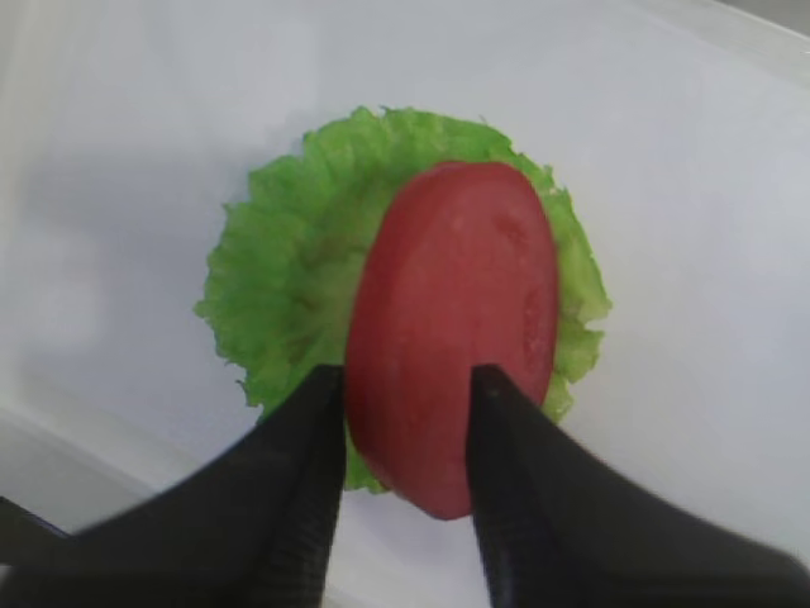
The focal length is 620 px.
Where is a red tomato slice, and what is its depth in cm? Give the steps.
Pixel: (456, 328)
Edge pixels: (425, 512), (479, 163)
Span in pixels = √((479 - 425)² + (512 - 163)²) = 353 px
True span ≈ 7.0 cm
Depth = focal length · true span / span in pixels = 620 · 7.0 / 353 = 12.3 cm
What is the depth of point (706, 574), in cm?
5.2
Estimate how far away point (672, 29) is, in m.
0.179
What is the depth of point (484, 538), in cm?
10.5
